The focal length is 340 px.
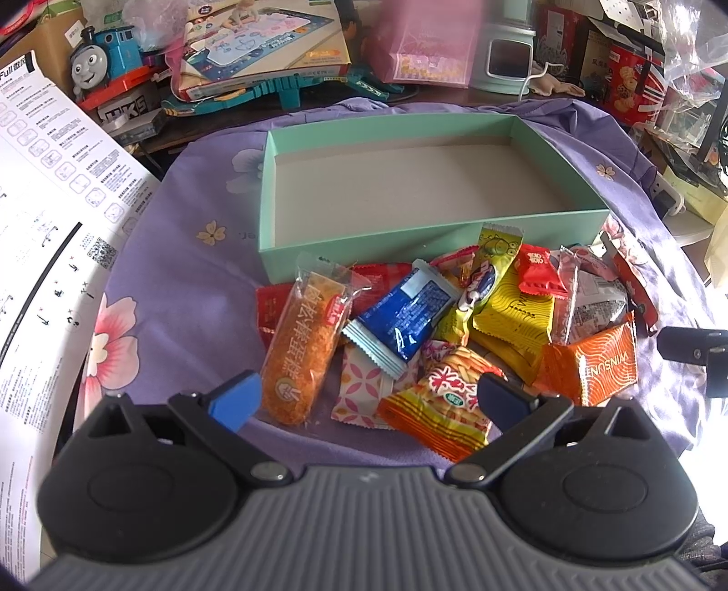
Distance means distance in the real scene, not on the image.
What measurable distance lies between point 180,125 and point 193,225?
14.53 inches

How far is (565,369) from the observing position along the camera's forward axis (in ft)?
0.748

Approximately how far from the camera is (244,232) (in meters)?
0.367

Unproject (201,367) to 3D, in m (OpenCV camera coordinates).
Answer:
(-0.146, 0.067, 0.269)

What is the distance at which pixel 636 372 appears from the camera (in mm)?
232

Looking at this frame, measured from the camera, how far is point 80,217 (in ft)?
1.268

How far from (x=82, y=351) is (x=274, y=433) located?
0.333 m

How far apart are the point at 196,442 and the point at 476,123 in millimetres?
531

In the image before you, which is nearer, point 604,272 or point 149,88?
point 604,272

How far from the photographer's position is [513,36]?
532 millimetres

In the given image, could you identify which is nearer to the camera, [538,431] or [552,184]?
[538,431]

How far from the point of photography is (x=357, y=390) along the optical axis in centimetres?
24.5

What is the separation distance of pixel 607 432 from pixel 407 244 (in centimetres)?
24.8

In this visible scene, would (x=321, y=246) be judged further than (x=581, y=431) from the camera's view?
Yes

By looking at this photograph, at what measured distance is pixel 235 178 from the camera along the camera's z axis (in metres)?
0.443

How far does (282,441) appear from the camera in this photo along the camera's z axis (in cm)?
22.3

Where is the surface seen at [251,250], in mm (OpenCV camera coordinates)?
(-125, -44, 348)
